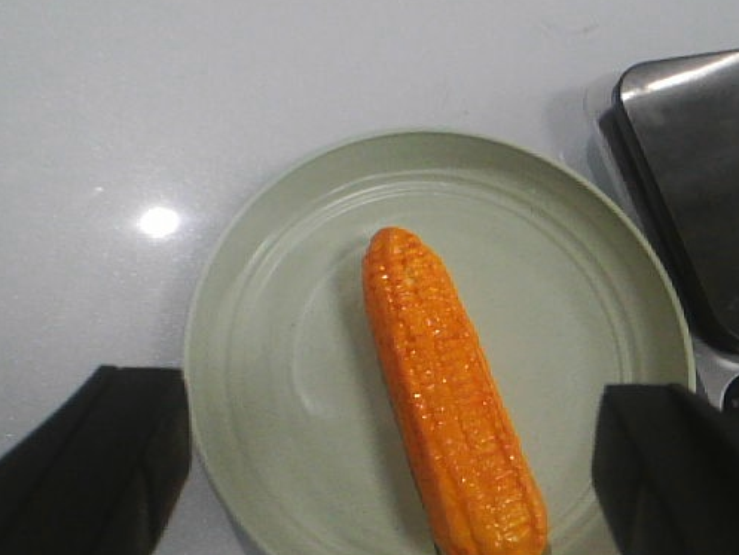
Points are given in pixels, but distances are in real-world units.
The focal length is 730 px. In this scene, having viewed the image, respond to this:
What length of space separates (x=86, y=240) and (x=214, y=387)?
0.10 metres

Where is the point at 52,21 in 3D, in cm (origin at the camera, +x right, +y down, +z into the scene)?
(-15.7, -12.7, 36.8)

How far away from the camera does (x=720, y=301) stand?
0.942ft

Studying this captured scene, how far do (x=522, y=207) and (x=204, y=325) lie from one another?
14.9 cm

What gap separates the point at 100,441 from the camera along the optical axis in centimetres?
9.1

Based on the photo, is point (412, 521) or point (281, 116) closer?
point (412, 521)

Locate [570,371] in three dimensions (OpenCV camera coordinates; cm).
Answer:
(8.4, 3.9, 30.3)

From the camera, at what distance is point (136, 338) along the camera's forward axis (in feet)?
1.00

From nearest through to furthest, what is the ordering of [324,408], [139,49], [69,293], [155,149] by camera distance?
[324,408]
[69,293]
[155,149]
[139,49]

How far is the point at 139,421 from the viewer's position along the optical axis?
9.5 cm

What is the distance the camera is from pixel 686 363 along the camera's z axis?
0.931ft

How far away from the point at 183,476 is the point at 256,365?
185 mm

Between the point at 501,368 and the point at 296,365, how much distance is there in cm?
8.5

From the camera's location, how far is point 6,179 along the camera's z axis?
332 millimetres

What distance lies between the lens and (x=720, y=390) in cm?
28.7

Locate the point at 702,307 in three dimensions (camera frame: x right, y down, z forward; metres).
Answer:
(0.134, 0.012, 0.289)

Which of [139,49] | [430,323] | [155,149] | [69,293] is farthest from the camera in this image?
[139,49]

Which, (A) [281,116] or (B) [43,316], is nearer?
(B) [43,316]

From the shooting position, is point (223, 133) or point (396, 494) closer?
point (396, 494)

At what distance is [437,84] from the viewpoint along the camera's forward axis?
1.205 feet

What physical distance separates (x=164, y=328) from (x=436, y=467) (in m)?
0.13

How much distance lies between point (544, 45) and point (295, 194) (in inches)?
6.63

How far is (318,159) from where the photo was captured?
31.1 cm
